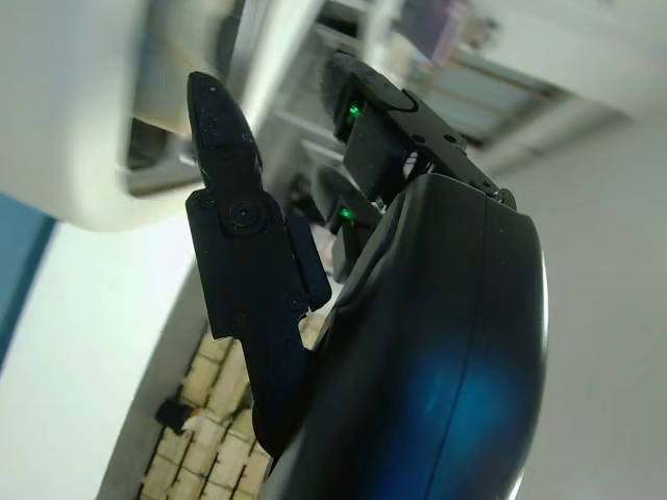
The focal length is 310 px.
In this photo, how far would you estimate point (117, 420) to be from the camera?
564mm

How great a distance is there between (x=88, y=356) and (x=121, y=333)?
0.056 metres

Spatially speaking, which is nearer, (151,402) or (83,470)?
(83,470)

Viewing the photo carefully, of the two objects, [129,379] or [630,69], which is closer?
[129,379]

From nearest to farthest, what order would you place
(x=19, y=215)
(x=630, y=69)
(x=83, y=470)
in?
(x=19, y=215), (x=83, y=470), (x=630, y=69)

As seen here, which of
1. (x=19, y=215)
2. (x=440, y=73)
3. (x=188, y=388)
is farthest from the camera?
(x=440, y=73)

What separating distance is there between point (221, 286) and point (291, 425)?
3.4 centimetres

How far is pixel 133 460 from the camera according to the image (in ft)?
8.252

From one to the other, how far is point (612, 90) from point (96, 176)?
11.497ft

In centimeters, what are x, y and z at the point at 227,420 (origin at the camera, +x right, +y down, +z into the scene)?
(-84.9, 158.4, 281.1)

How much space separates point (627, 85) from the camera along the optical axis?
2.295 metres

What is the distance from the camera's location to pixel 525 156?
12.778 feet

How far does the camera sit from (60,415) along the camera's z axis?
0.404 meters

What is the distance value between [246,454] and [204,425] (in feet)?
1.456

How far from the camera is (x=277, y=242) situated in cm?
7.8

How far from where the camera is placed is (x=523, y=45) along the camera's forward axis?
2446 mm

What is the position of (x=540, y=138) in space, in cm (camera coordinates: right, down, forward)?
(244.6, -119.3, 348.3)

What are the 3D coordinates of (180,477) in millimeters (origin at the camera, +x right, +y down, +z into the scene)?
(-1204, 1990, 2640)

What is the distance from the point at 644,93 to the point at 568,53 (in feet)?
2.150

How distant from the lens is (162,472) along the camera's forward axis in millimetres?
2654

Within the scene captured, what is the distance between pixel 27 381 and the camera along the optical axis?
1.077ft

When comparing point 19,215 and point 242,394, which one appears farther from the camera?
point 242,394

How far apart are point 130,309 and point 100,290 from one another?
0.297ft
